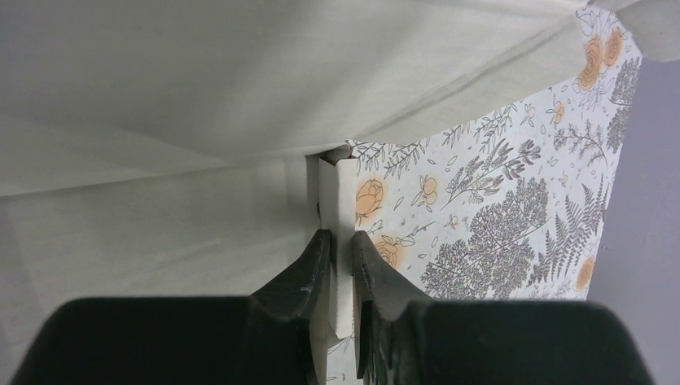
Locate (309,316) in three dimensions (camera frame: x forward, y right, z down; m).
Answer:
(0.067, -0.006, 0.024)

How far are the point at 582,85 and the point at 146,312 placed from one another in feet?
1.106

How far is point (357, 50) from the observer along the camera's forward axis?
0.139 meters

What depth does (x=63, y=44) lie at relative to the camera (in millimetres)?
106

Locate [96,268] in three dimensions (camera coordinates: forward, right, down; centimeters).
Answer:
(11.4, -7.9, 2.5)

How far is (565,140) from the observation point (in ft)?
0.925

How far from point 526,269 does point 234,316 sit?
320 mm

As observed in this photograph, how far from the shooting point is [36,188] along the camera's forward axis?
10.0 cm

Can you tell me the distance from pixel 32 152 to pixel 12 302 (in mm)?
45

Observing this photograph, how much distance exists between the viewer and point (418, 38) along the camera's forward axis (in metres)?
0.145

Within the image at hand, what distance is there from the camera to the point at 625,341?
3.0 cm

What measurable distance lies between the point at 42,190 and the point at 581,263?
1.467 feet

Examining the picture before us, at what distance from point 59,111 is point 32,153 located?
0.016 m

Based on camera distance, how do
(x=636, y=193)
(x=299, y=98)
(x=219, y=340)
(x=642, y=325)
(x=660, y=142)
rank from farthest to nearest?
(x=642, y=325) > (x=636, y=193) > (x=660, y=142) > (x=299, y=98) > (x=219, y=340)

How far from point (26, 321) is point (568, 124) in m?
0.340

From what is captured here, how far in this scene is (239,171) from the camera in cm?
13.4

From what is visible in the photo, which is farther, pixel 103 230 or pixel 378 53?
pixel 378 53

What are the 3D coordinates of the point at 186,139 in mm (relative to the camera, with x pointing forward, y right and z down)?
(131, -57, -20)

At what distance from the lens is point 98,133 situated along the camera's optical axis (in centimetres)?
11.8

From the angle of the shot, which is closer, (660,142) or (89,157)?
(89,157)

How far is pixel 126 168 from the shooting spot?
0.118 meters

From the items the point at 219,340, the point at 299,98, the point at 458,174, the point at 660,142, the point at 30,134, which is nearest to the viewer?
the point at 219,340

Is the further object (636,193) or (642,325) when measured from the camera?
(642,325)
